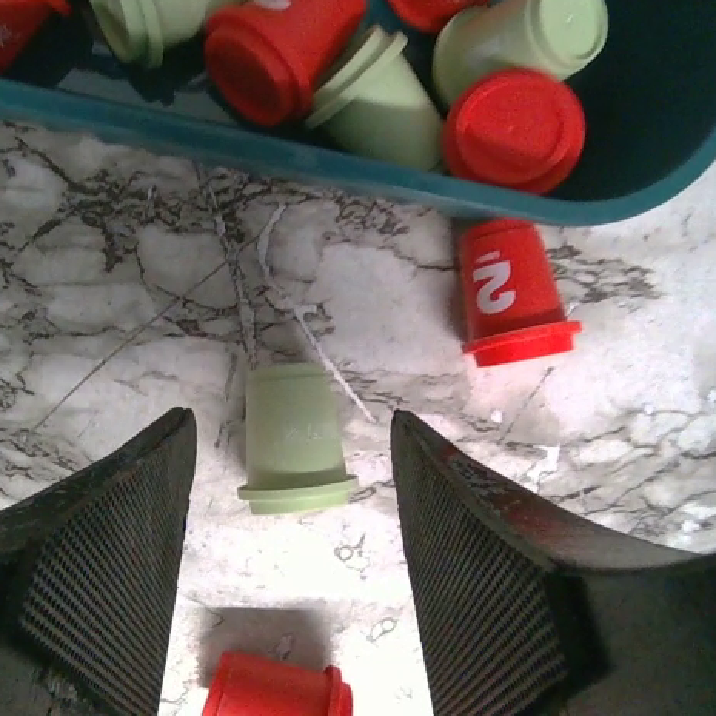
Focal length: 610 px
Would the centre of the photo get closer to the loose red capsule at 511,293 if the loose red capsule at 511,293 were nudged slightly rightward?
no

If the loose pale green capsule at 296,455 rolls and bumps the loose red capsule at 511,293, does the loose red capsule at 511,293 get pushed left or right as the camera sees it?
right

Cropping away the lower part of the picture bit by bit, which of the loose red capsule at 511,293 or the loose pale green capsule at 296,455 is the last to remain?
the loose red capsule

